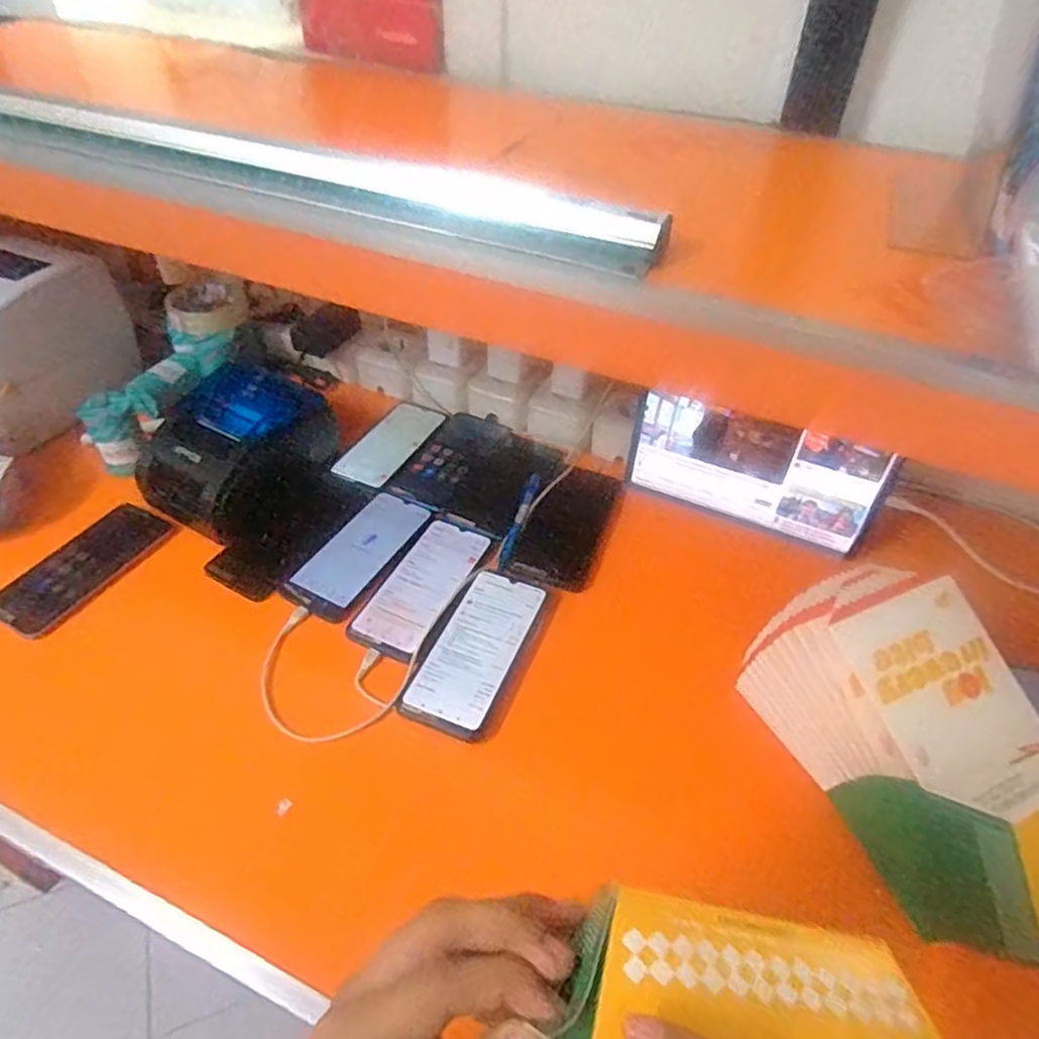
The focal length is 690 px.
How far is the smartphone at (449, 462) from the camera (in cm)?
80.1
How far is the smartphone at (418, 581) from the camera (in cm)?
67.1
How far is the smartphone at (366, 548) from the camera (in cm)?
69.7
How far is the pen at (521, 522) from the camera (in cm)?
71.9
